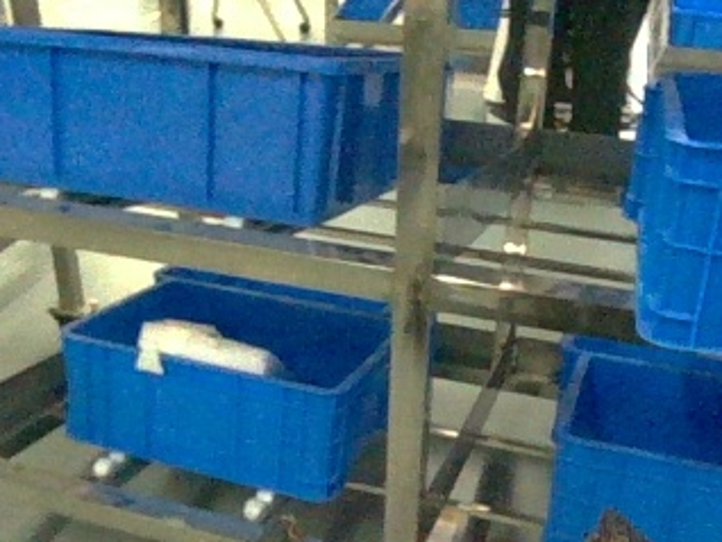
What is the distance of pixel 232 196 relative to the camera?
39.02 inches

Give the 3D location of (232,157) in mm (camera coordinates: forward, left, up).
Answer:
(979, 137, 119)

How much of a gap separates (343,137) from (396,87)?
0.521 feet

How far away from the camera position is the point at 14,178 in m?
1.08

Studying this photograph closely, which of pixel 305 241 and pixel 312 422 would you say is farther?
pixel 312 422

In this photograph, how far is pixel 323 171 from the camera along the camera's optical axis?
96.3 cm

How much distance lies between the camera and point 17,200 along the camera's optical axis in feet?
3.41

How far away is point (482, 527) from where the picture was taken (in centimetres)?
152.0

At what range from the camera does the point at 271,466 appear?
1.21 meters

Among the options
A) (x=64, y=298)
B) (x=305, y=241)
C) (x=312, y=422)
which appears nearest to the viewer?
(x=305, y=241)

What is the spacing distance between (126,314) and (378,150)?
541 mm

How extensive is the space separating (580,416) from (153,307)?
2.262ft

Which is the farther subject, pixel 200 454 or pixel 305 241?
pixel 200 454

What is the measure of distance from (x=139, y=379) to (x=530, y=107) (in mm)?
776

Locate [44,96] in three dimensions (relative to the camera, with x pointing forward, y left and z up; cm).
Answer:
(103.2, 35.3, 19.3)

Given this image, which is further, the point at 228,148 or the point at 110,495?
the point at 110,495

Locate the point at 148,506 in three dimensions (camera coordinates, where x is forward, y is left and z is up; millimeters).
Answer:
(1195, 284, -315)

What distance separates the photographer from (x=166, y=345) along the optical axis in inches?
47.97

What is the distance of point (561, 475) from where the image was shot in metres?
1.09

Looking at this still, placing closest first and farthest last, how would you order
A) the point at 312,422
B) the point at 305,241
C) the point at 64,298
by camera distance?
the point at 305,241 < the point at 312,422 < the point at 64,298

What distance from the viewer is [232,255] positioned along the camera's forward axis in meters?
0.95

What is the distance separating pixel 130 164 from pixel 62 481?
485mm

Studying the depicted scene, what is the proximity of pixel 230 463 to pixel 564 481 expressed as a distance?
447 mm
